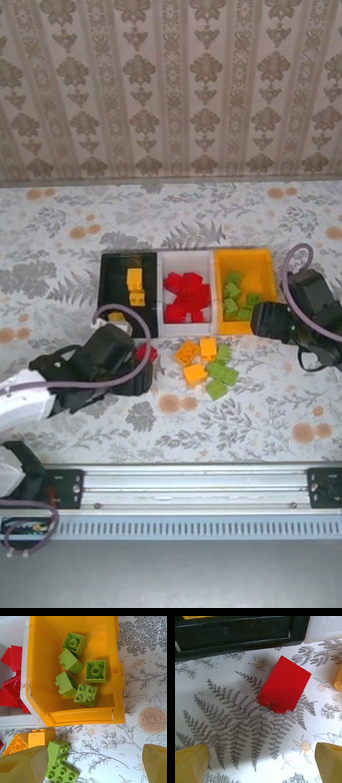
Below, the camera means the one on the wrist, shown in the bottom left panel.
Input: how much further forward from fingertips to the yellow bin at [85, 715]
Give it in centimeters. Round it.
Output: I'd say 9 cm.
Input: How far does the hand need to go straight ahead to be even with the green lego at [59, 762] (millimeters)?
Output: Something like 75 mm.
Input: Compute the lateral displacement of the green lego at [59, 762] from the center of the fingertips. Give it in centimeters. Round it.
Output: My estimate is 5 cm left.
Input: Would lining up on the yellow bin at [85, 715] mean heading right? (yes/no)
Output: No
